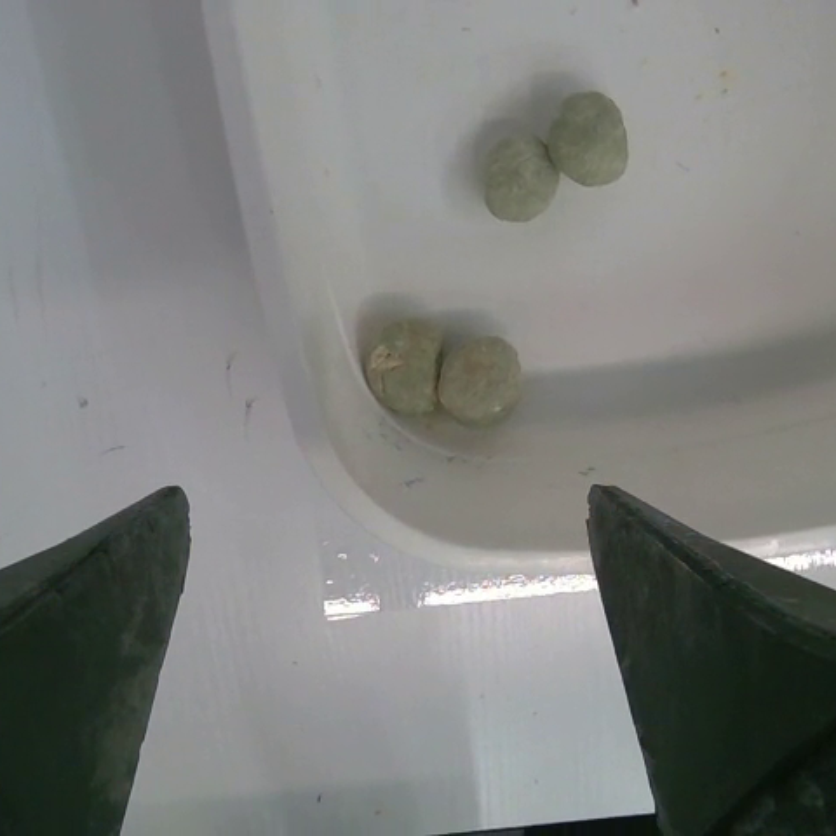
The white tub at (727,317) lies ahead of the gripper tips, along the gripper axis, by 4.6 inches.
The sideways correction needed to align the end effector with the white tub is 5.2 inches right.
